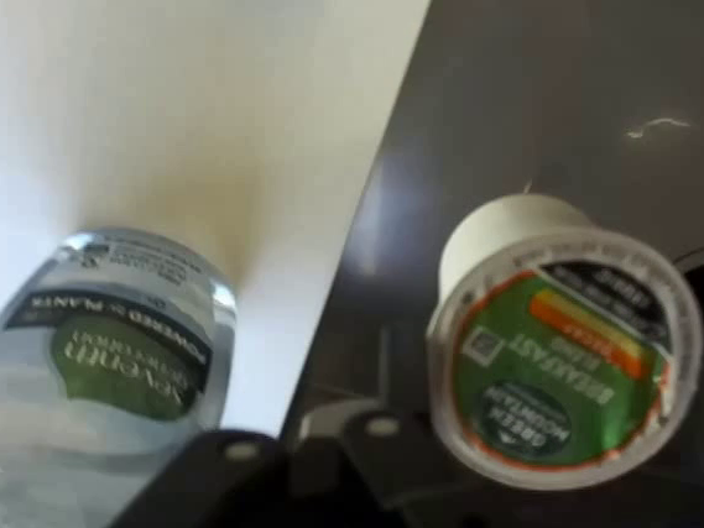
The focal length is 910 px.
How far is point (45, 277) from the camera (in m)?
0.34
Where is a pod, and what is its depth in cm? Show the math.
Pixel: (549, 372)
Edge pixels: (429, 323), (699, 373)
Span in pixels = √((699 - 429)² + (373 - 323)²) = 275 px
Actual span ≈ 4.9 cm
Depth = focal length · actual span / span in pixels = 910 · 4.9 / 275 = 16.2 cm
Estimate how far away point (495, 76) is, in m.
0.52
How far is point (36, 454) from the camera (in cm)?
28.4
